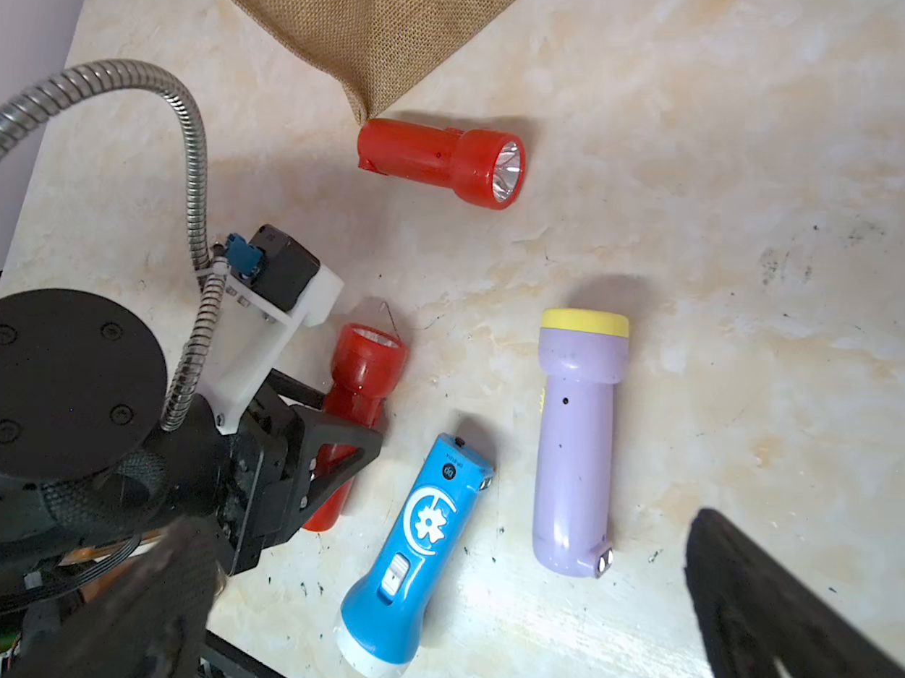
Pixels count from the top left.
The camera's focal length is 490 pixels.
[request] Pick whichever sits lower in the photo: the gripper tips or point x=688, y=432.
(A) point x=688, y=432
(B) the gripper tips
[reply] (B)
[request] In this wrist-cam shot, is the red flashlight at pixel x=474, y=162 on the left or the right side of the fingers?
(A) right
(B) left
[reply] (A)
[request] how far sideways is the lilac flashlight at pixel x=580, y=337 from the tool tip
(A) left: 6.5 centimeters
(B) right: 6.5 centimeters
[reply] (B)
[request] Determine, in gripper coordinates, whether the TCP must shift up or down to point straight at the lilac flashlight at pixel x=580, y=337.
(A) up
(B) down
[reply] (B)
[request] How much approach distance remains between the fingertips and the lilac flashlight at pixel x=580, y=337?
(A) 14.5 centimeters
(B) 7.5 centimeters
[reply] (A)
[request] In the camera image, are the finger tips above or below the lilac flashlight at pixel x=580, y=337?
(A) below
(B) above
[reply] (A)
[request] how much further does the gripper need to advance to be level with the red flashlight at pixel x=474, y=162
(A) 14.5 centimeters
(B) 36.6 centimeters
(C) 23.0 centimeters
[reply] (C)
